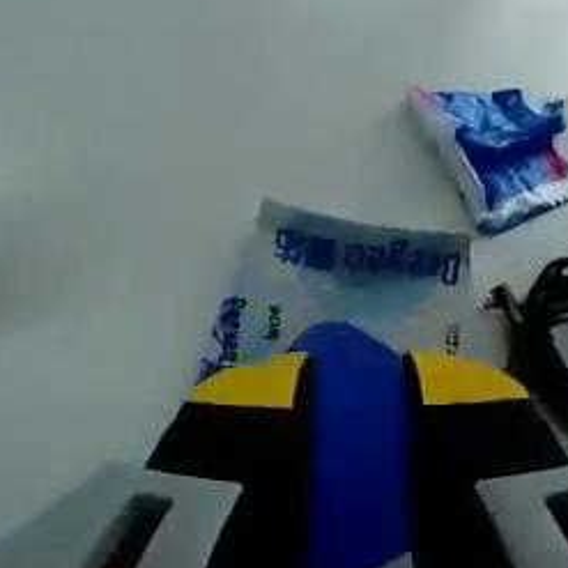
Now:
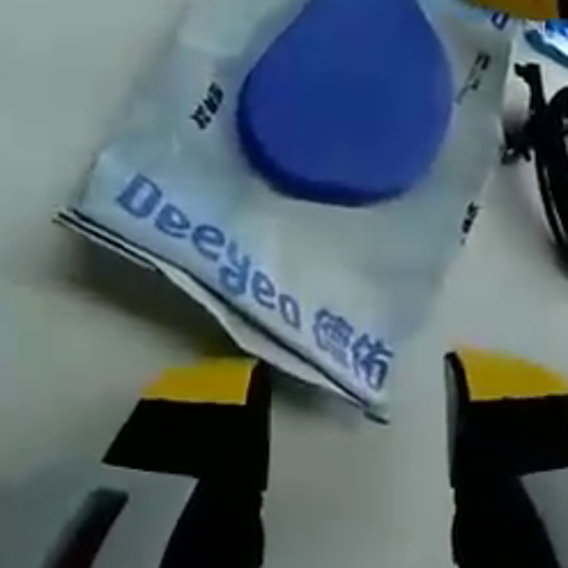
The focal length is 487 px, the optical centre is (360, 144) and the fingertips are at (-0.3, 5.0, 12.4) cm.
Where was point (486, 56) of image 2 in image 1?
[453, 329]
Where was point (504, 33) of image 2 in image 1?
[460, 282]
